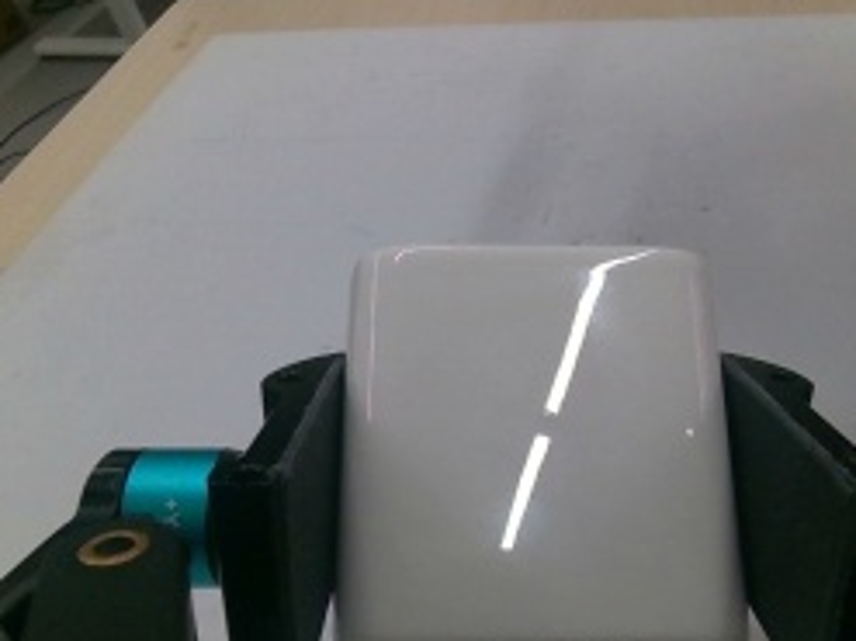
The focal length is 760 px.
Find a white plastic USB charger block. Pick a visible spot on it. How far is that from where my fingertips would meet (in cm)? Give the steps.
Where the fingertips would meet: at (525, 455), depth ≈ 11.4 cm
White plastic USB charger block: at (538, 524), depth ≈ 8.3 cm
Ahead = object depth - fingertip depth = 8.3 - 11.4 = -3.1 cm
Right of the fingertips ≈ -0.1 cm
Down from the fingertips ≈ 0.6 cm
Total distance = √(ahead² + right² + down²) = √((-3.1)² + (-0.1)² + 0.6²) = 3.2 cm
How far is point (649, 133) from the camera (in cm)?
36.5
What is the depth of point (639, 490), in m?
0.084
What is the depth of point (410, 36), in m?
0.463
